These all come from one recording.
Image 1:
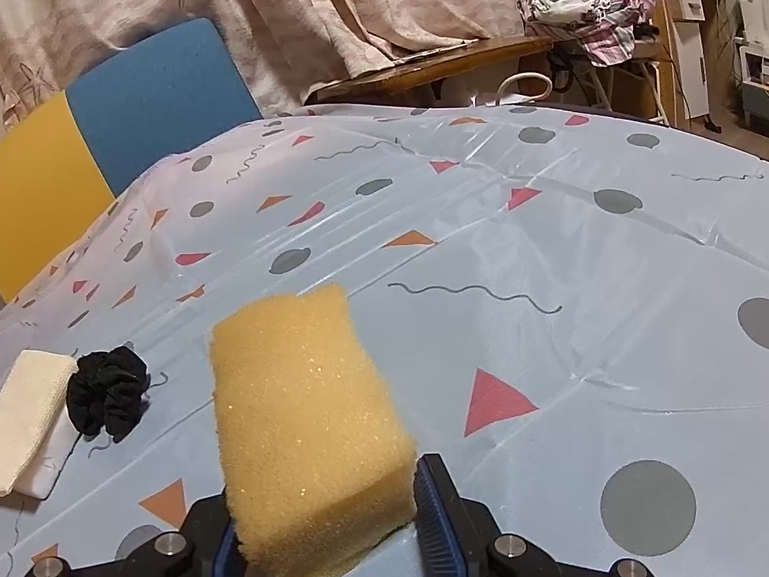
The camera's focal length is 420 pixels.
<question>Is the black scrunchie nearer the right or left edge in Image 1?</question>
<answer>left</answer>
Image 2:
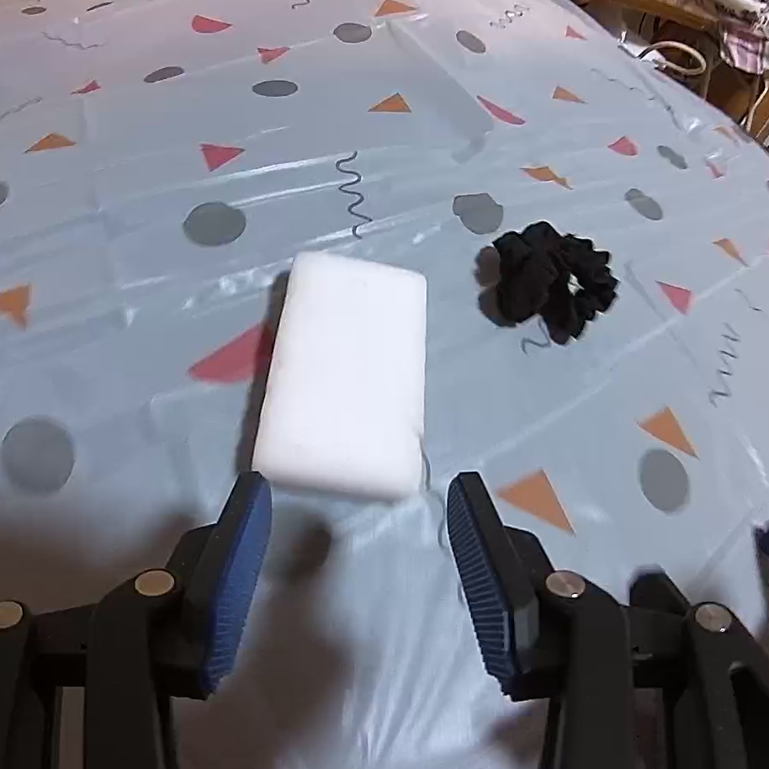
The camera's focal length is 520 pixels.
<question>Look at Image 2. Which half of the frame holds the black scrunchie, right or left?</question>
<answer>right</answer>
